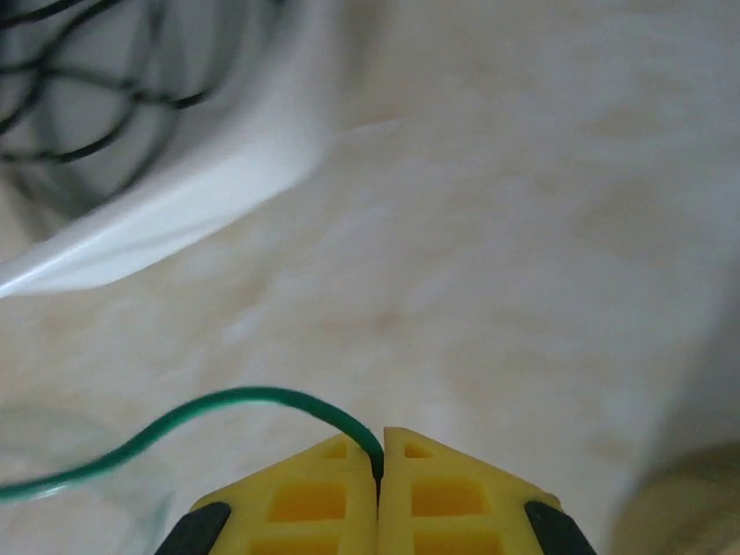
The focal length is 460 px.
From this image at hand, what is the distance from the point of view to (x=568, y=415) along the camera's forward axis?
0.141 meters

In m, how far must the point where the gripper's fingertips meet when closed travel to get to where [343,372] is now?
0.063

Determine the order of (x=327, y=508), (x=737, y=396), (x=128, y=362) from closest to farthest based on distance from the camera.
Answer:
(x=327, y=508)
(x=737, y=396)
(x=128, y=362)

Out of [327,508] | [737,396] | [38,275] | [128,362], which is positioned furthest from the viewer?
[128,362]

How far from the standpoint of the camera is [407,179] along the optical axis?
0.155 metres

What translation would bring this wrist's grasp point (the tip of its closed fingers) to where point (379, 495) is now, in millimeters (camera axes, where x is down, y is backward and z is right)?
(-4, 28, 1)

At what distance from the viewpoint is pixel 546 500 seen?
0.065 metres

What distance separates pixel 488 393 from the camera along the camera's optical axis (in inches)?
5.76

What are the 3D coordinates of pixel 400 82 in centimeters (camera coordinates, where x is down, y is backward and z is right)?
(-6.9, -15.7, 1.1)

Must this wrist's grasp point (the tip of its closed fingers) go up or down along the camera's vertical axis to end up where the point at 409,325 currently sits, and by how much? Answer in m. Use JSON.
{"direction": "up", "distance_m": 0.021}

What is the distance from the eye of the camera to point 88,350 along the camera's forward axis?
6.90 inches

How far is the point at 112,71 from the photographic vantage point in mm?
176

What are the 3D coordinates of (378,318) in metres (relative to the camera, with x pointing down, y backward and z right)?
(0.012, -0.154, 0.003)

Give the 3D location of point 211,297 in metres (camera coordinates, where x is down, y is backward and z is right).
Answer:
(0.006, -0.166, -0.058)

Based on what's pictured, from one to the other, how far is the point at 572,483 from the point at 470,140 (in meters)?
0.114

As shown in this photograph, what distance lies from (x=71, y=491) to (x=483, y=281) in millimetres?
175

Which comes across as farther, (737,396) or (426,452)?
(737,396)

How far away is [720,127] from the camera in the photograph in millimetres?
137

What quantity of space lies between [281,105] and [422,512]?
142mm

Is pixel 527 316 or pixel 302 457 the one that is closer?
pixel 302 457

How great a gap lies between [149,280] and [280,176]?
6.4 cm

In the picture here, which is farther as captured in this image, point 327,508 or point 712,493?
point 712,493

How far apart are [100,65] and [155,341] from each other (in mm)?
111

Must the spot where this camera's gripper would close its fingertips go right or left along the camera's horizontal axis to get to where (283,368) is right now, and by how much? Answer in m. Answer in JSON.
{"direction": "left", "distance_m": 0.031}

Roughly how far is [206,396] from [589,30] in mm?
180

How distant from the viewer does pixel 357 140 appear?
0.159 meters

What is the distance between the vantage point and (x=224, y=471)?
16.2cm
